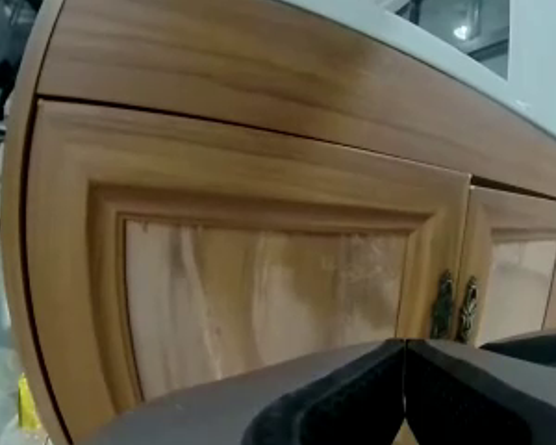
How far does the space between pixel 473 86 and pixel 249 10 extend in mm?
173

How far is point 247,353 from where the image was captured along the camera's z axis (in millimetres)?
167

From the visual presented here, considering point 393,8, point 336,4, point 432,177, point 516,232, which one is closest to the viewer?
point 336,4

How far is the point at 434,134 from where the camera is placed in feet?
0.547

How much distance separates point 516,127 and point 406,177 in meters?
0.146

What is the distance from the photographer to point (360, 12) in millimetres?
142

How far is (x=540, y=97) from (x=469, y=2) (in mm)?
2498

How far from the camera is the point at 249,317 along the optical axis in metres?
0.164

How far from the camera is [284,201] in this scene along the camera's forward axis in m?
0.155

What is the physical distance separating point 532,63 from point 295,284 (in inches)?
132.05

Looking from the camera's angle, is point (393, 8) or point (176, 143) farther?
point (393, 8)

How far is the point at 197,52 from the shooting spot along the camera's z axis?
13.2cm

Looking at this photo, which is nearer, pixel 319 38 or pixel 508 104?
pixel 319 38

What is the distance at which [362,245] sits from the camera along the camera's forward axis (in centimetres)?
17.1

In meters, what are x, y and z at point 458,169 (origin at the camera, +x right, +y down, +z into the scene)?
(0.133, -0.040, 0.177)

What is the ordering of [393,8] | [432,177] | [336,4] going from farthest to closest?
[393,8] → [432,177] → [336,4]

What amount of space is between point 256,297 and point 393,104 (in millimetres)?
143

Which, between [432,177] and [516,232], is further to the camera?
[516,232]

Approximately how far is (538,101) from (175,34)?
10.323 ft

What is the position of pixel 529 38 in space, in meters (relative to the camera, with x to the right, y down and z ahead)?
(2.450, -2.027, 1.745)

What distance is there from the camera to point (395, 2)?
14.387 feet

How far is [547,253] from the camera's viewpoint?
234mm

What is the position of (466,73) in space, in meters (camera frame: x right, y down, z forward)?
(0.136, -0.119, 0.163)
